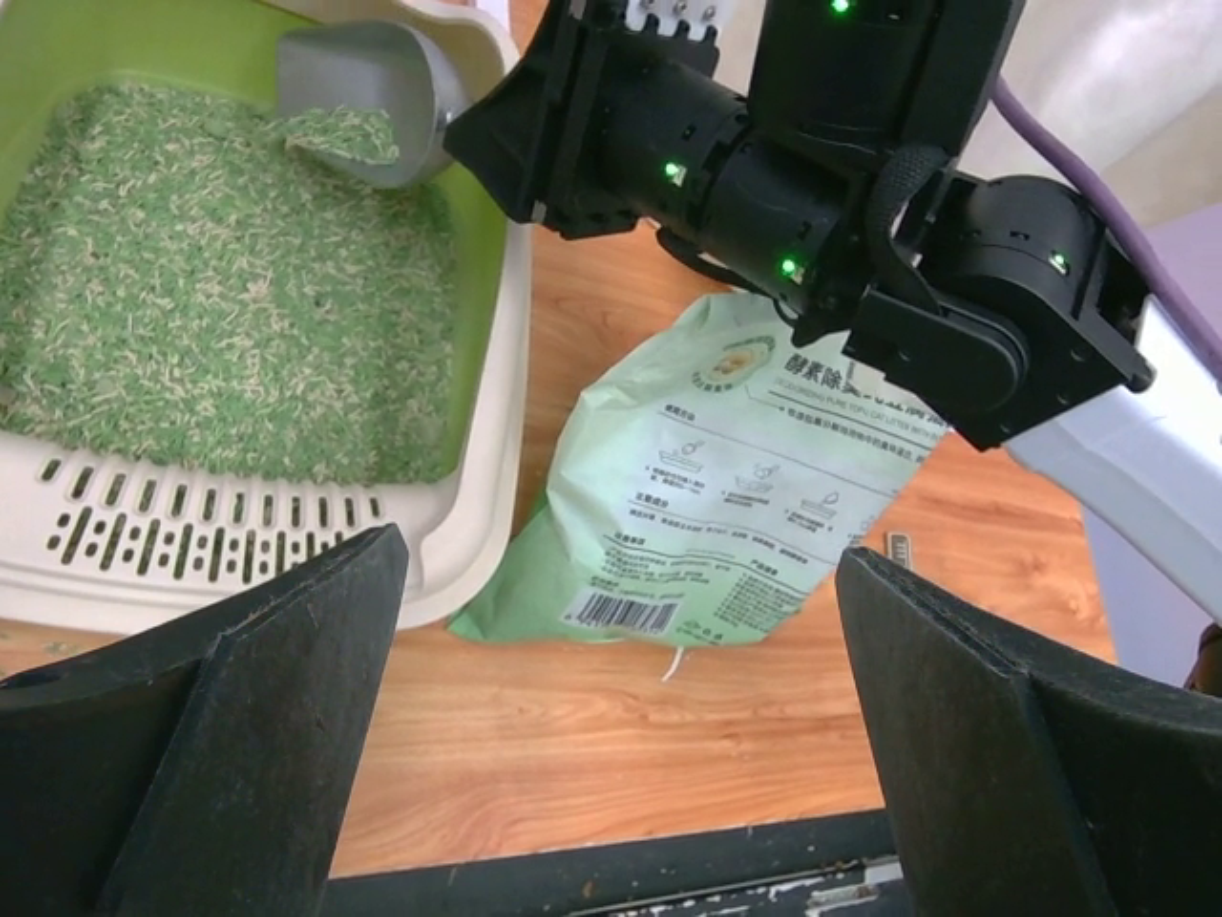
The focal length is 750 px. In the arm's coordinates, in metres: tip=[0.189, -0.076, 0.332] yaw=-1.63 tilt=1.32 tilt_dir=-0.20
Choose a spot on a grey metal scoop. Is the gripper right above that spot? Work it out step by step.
Grey metal scoop: at (388, 67)
Going straight down, the gripper lands at: (346, 695)
Error right in the picture ≈ -0.053 m, ignoring height (the point only appears right of the landing spot because of the viewpoint)
Error up in the picture ≈ 0.304 m
Picture right, in the arm's axes = (cos(yaw), sin(yaw)) = (cos(-1.63), sin(-1.63)) = (-0.059, -0.998)
Picture up, in the arm's axes = (-sin(yaw), cos(yaw)) = (0.998, -0.059)
Move = error right × picture right + error up × picture up = -0.053 × (-0.059, -0.998) + 0.304 × (0.998, -0.059) = (0.307, 0.035) m
Target = tip + move = (0.189, -0.076) + (0.307, 0.035) = (0.496, -0.041) m
Length of the move = √(0.307² + 0.035²) = 0.309 m
Lined up (within 0.02 m)? 0.309 ≥ 0.02, so no
